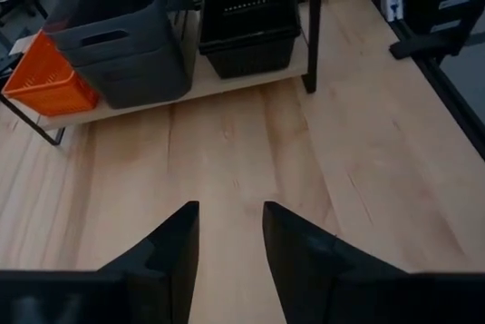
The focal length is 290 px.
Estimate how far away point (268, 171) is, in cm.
34.9
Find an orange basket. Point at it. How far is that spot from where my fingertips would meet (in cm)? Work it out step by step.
Where the fingertips would meet: pixel (235, 218), depth ≈ 11.0 cm
Orange basket: pixel (44, 85), depth ≈ 37.5 cm
Ahead = object depth - fingertip depth = 37.5 - 11.0 = 26.5 cm
Right of the fingertips ≈ -22.1 cm
Down from the fingertips ≈ -12.3 cm
Distance = √(ahead² + right² + down²) = √(26.5² + (-22.1)² + (-12.3)²) = 36.6 cm
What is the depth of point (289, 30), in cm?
31.5
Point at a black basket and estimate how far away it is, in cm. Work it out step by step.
Position in the image: (247, 39)
Edges: (200, 39), (295, 39)
Apparent size = 295 - 200 = 95 px
True size ≈ 10.6 cm
Distance = focal length × true size / apparent size = 290 × 10.6 / 95 = 32.4 cm
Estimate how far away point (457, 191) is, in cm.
28.3
